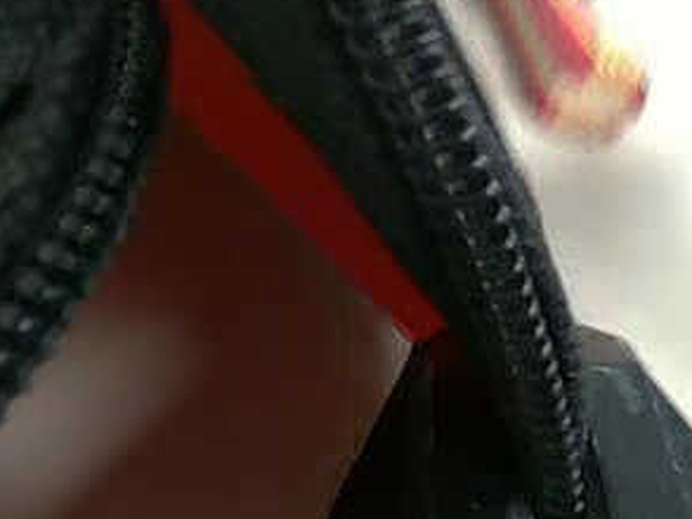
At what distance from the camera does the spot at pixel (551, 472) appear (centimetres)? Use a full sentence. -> Seen from the camera, the spot at pixel (551, 472) lies at a depth of 6.1 centimeters.
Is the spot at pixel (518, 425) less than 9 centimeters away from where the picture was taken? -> yep
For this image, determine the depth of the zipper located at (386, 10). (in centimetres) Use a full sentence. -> The zipper located at (386, 10) lies at roughly 5.3 centimeters from the camera.
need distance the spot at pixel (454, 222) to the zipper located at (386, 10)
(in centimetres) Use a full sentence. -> The straight-line distance between the spot at pixel (454, 222) and the zipper located at (386, 10) is 1.3 centimeters.
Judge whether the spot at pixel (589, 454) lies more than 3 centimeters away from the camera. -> yep
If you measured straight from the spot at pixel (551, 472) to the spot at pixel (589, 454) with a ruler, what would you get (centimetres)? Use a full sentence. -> Taking depth into account, the spot at pixel (551, 472) and the spot at pixel (589, 454) are 0.5 centimeters apart.
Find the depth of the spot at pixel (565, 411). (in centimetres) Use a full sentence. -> Looking through the camera, the spot at pixel (565, 411) is about 6.0 centimeters away.
